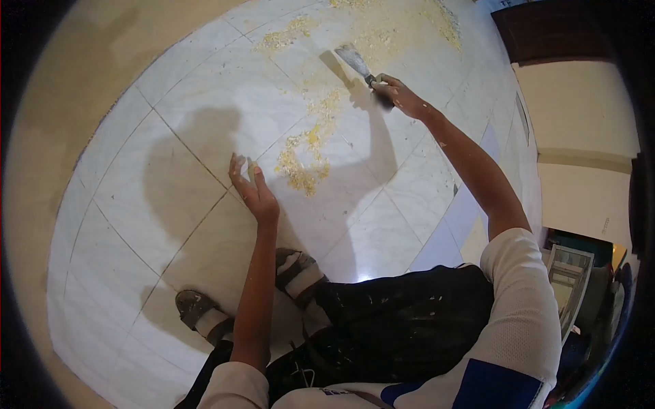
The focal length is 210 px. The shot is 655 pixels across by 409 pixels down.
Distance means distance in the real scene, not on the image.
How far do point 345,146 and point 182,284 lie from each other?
555mm

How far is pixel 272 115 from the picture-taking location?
1.495 feet

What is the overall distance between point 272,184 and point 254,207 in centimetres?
10.0

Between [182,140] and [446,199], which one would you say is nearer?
[182,140]

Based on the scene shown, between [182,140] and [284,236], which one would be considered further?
[284,236]

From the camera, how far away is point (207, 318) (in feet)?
1.377

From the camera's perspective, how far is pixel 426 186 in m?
0.674

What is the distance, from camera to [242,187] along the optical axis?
38.9 cm

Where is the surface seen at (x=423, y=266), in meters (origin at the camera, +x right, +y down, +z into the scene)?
(0.380, 0.233, 0.728)

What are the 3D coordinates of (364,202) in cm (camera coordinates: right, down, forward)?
(10.9, -1.1, 58.0)

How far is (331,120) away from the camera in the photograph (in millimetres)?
515

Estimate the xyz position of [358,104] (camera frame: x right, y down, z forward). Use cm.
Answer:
(9.3, -28.7, 53.9)

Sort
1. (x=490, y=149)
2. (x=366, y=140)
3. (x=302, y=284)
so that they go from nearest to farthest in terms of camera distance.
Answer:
(x=302, y=284)
(x=366, y=140)
(x=490, y=149)

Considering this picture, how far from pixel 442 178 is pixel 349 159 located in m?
0.415

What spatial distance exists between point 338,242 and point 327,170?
0.195 m

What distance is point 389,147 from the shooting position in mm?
593

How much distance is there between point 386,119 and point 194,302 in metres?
0.740

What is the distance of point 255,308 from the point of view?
350mm

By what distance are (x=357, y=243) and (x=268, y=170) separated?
0.316 metres

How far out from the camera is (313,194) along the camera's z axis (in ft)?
1.708

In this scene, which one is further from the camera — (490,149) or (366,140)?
(490,149)

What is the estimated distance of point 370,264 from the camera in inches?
24.27

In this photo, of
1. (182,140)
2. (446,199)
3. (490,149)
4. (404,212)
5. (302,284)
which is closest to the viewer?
(182,140)
